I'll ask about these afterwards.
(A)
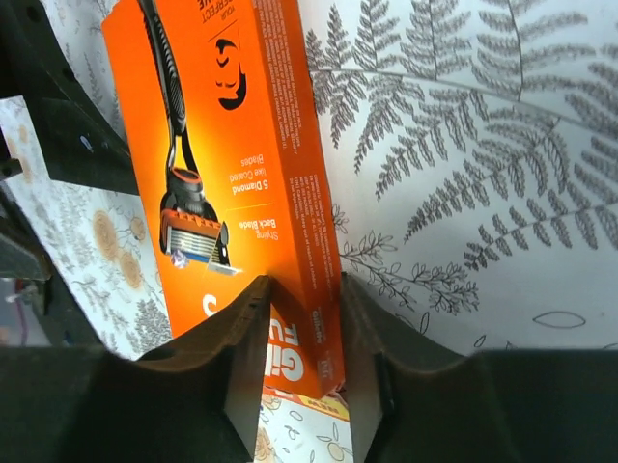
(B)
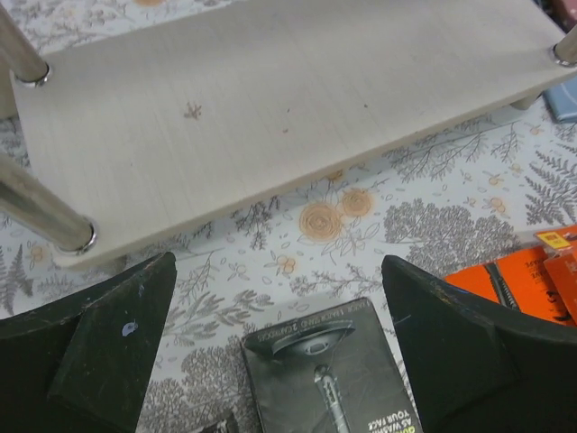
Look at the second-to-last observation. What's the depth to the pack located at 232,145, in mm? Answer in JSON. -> {"estimate_mm": 145}
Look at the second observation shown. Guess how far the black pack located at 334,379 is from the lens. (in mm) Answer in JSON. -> {"estimate_mm": 233}
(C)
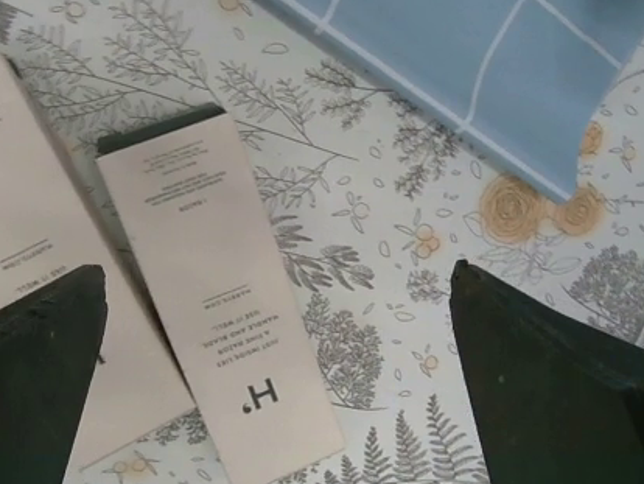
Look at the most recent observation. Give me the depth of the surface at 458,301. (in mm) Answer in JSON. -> {"estimate_mm": 147}
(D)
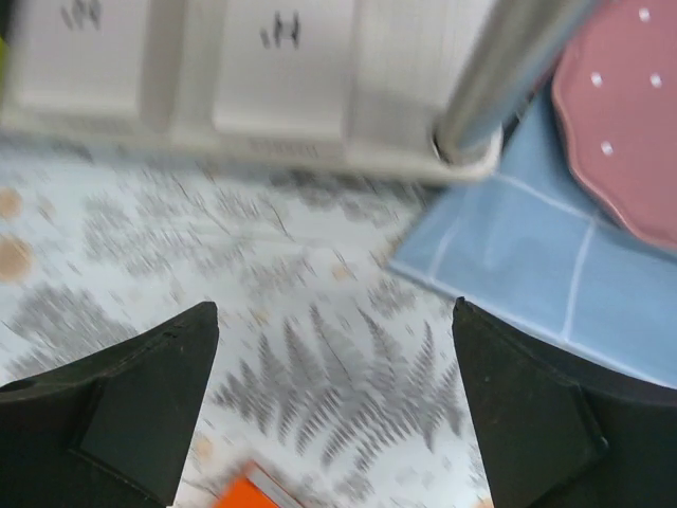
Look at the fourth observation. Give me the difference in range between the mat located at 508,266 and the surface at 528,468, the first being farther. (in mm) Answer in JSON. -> {"estimate_mm": 159}
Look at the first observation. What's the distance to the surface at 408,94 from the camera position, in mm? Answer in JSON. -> {"estimate_mm": 121}
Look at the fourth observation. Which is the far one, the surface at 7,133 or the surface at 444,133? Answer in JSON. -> {"estimate": "surface at 7,133"}
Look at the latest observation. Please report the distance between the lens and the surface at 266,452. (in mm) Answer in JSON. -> {"estimate_mm": 258}
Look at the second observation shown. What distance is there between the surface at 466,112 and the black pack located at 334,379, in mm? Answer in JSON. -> {"estimate_mm": 247}
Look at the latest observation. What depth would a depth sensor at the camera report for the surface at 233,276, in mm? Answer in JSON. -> {"estimate_mm": 268}
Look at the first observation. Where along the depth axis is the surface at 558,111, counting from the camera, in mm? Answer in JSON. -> {"estimate_mm": 97}
